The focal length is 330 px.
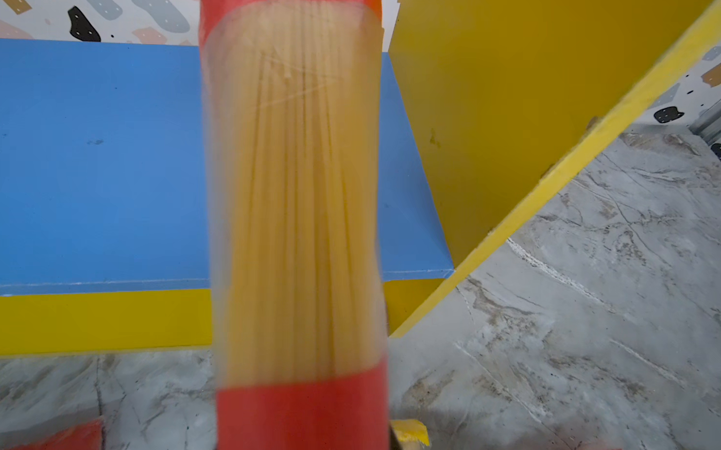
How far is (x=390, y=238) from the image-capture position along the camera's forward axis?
0.650 feet

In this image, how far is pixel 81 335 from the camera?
249 mm

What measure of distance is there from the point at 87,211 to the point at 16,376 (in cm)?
19.2

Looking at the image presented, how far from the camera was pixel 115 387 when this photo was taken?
9.75 inches

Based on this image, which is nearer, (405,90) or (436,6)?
(436,6)

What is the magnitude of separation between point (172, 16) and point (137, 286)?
1.113 feet

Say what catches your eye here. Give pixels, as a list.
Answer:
- long red-ended clear-plastic spaghetti pack (298,165)

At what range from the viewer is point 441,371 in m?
0.312

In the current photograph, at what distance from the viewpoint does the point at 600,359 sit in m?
0.351

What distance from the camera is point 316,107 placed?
0.081 m

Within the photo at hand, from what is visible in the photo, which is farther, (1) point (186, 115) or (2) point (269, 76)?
(1) point (186, 115)

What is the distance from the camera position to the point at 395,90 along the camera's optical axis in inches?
10.59

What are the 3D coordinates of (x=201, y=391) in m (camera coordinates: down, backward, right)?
(0.131, -0.261, -0.134)

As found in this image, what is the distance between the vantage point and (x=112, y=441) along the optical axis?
23.1cm

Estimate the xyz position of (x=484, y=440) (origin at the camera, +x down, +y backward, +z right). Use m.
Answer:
(0.167, -0.292, 0.100)

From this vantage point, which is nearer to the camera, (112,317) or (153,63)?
(153,63)

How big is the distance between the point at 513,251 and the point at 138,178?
376 mm

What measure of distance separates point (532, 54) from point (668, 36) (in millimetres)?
46
